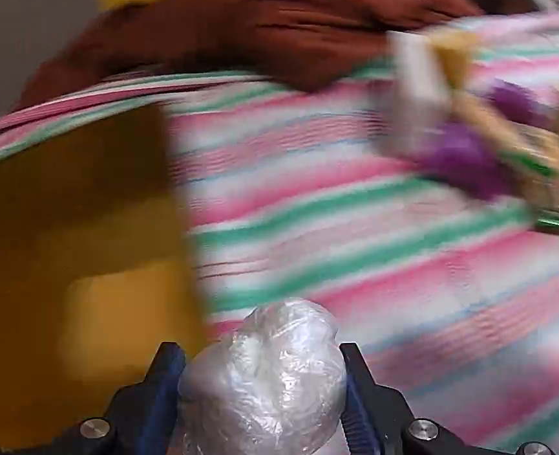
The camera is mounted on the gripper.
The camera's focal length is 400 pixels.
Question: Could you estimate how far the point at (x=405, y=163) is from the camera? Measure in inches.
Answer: 10.7 in.

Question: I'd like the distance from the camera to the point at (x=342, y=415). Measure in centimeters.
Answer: 10.4 cm.

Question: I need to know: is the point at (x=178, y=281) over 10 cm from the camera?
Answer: Yes.

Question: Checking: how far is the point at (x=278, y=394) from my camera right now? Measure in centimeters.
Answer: 9.8 cm.

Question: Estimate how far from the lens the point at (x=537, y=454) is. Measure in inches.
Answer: 2.4 in.

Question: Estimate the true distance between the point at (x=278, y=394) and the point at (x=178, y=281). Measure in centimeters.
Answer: 14.8 cm.

